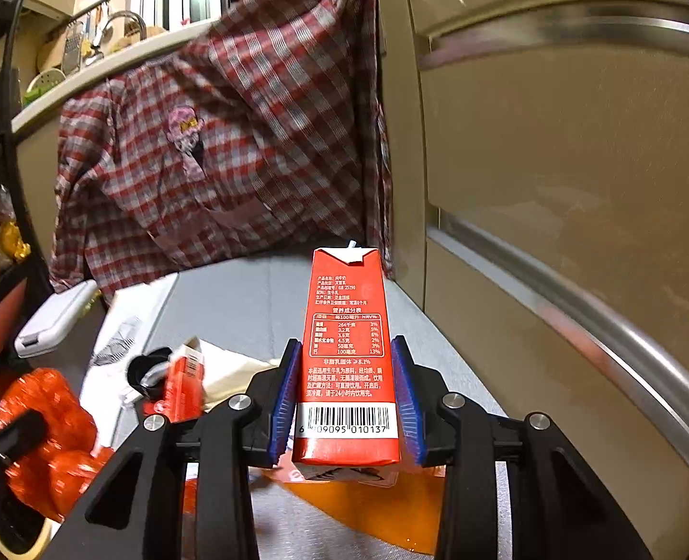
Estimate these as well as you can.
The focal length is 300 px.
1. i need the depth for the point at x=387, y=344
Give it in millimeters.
121 mm.
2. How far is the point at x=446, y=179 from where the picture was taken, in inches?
9.5 in.
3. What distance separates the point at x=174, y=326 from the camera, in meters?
0.382 m.
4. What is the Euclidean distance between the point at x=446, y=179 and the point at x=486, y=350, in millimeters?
158 mm.
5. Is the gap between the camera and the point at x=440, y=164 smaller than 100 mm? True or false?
False.
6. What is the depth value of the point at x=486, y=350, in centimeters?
23.9 cm.
